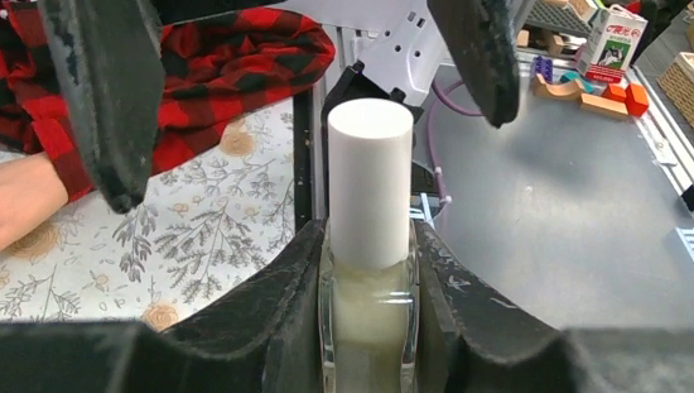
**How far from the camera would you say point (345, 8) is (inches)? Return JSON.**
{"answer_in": 31.2}

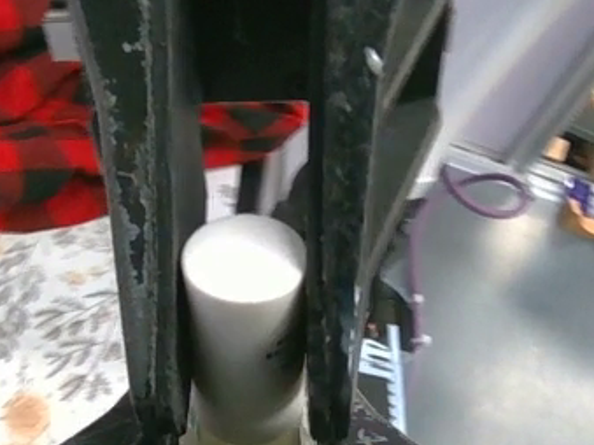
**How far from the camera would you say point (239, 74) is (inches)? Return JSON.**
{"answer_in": 5.8}

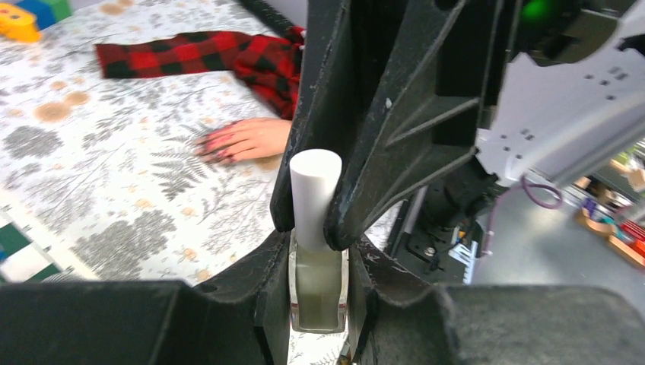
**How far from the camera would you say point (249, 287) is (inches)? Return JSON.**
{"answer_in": 2.9}

